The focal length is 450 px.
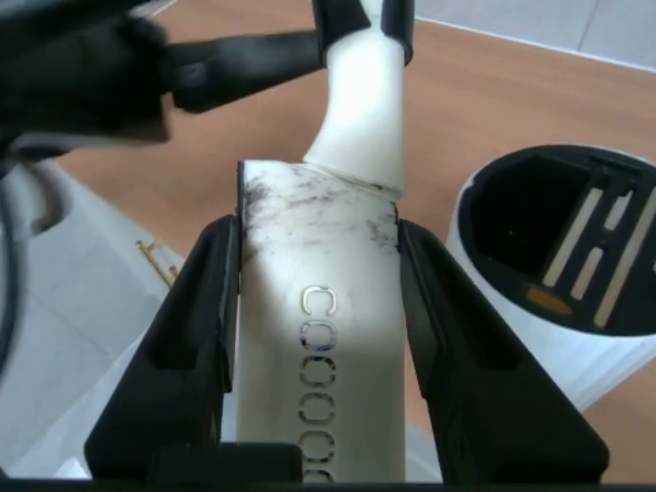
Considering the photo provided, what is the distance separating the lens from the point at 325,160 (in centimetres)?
16.0

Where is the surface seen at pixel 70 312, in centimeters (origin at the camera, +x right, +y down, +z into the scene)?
(-66.8, 17.2, 108.4)

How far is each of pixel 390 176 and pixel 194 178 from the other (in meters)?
0.564

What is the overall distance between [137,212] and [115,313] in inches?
27.34

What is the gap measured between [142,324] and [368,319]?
4.368 feet

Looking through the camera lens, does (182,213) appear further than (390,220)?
Yes

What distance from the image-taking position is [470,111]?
70.2 centimetres

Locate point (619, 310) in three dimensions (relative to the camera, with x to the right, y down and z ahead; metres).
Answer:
(0.163, 0.036, 0.264)

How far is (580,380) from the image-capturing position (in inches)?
11.27

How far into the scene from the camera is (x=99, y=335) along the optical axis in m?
1.194

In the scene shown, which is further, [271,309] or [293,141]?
[293,141]

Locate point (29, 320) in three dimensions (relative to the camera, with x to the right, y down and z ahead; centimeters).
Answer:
(-72.4, 18.1, 100.2)

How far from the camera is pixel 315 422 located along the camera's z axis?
0.401ft

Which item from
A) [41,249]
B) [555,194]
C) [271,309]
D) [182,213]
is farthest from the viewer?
[41,249]

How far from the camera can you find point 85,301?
110.7 centimetres

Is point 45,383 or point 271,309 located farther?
point 45,383

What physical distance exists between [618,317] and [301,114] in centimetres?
58.8

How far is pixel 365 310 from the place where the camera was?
137 mm

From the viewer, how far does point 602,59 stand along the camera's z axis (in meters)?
0.702

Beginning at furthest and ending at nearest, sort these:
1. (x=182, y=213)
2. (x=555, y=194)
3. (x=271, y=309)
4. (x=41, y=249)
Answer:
1. (x=41, y=249)
2. (x=182, y=213)
3. (x=555, y=194)
4. (x=271, y=309)

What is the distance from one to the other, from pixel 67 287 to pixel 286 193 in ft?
3.613

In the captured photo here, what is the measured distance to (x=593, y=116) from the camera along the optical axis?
66.8cm

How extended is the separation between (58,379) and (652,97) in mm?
1422
